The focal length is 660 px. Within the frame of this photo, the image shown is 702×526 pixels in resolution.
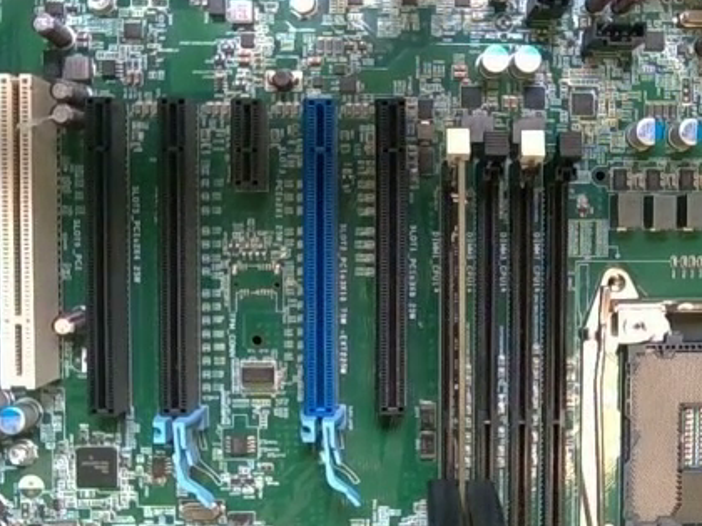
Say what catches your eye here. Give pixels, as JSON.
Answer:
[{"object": "ram", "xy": [460, 313]}]

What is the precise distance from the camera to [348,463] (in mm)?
201

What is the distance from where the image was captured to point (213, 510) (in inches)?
7.99

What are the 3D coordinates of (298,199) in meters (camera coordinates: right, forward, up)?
(-0.015, 0.199, 0.019)

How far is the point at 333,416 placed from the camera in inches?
7.52

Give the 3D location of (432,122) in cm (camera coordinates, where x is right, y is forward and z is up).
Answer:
(2.5, 19.6, 4.2)

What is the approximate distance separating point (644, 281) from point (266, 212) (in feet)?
0.382

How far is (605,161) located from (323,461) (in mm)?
123

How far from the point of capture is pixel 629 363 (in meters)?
0.193

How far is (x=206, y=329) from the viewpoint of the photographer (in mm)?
201

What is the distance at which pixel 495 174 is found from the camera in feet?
0.621

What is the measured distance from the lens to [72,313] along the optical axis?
197 mm

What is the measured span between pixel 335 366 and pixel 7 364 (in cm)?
9.0

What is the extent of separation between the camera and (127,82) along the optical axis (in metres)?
0.200

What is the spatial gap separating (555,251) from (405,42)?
7.7 centimetres
